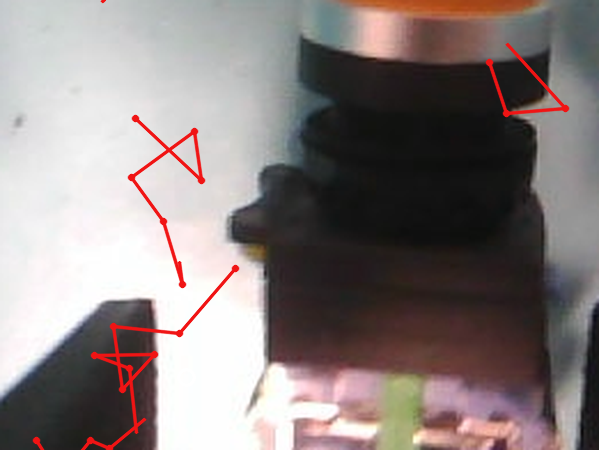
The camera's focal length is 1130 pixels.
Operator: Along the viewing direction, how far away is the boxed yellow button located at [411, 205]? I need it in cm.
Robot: The depth is 12.4 cm.
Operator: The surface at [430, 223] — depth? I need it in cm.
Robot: Close to 12.6 cm.
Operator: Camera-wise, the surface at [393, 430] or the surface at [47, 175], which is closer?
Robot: The surface at [393, 430] is closest.
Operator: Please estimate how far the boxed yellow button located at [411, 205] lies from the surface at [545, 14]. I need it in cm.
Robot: Around 2.6 cm, point to point.
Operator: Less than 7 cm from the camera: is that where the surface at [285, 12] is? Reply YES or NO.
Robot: NO
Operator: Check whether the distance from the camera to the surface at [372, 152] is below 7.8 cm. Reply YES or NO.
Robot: NO
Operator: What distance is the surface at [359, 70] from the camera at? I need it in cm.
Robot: 12.2 cm or so.
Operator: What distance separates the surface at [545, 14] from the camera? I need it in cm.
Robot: Roughly 12.5 cm from the viewpoint.
